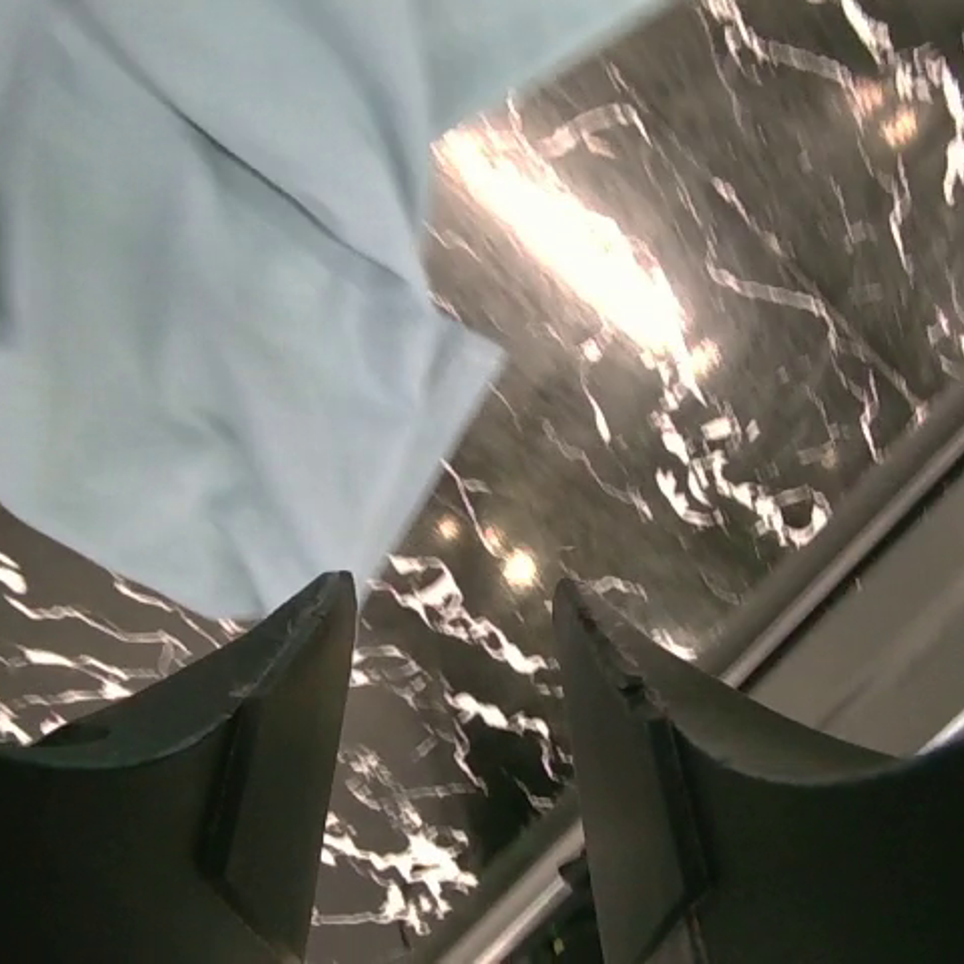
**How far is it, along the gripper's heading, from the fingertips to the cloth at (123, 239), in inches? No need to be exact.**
6

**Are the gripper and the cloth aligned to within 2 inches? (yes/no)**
no

